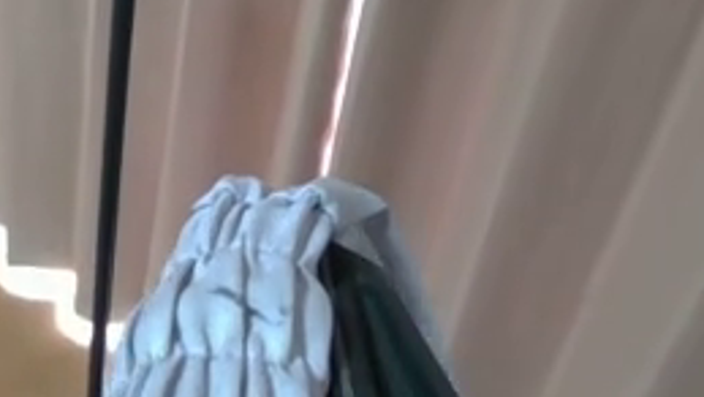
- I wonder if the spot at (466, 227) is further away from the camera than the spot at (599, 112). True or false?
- True.
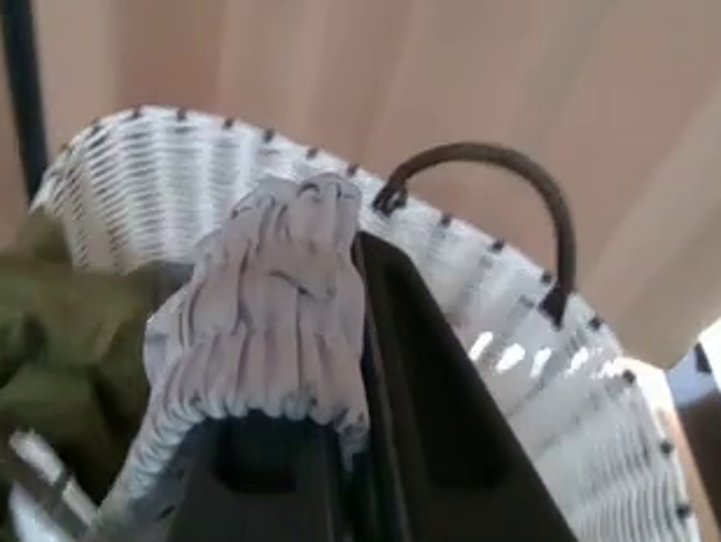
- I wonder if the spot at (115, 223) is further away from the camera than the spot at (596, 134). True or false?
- False.
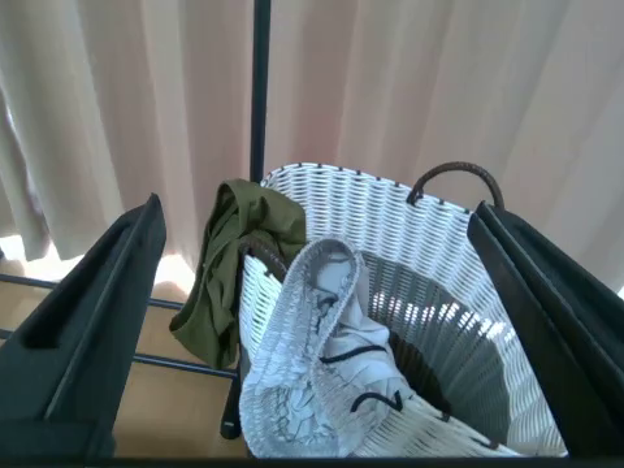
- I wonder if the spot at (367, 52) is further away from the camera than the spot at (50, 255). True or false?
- False.
